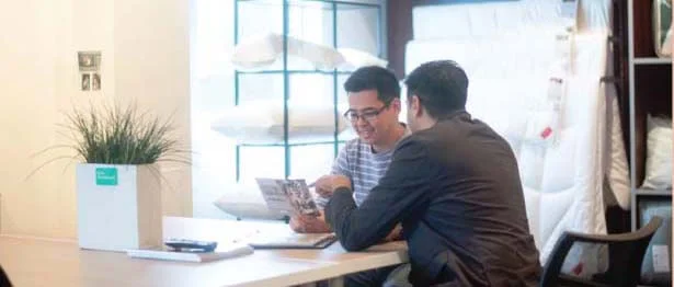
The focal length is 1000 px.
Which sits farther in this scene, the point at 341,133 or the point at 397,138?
the point at 341,133

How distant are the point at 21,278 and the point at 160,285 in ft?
1.20

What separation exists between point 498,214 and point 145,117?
5.28 feet

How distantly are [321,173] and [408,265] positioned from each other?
1.38 meters

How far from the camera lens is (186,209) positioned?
4.13 meters

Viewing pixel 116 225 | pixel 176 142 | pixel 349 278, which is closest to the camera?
pixel 116 225

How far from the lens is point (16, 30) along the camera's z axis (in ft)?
12.0

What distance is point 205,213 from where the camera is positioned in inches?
183

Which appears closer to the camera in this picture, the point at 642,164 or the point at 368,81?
the point at 368,81

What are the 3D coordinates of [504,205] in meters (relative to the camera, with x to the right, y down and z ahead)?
(0.46, 0.17, 2.75)

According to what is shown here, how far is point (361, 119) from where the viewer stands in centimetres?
349

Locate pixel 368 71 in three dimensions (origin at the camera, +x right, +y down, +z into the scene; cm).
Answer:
(11, -25, 353)

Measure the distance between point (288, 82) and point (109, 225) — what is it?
6.09 ft

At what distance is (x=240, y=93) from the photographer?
4621 mm

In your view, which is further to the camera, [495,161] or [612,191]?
[612,191]

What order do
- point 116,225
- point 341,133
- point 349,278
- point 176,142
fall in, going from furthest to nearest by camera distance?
1. point 341,133
2. point 176,142
3. point 349,278
4. point 116,225

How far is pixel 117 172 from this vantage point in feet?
8.90

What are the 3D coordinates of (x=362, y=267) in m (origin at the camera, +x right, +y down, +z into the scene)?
(0.07, 0.32, 2.58)

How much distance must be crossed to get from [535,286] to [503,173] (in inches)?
12.6

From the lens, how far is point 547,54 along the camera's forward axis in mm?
4434

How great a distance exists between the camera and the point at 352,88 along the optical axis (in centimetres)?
352

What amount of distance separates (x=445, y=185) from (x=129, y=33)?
153 centimetres

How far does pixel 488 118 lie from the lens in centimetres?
457
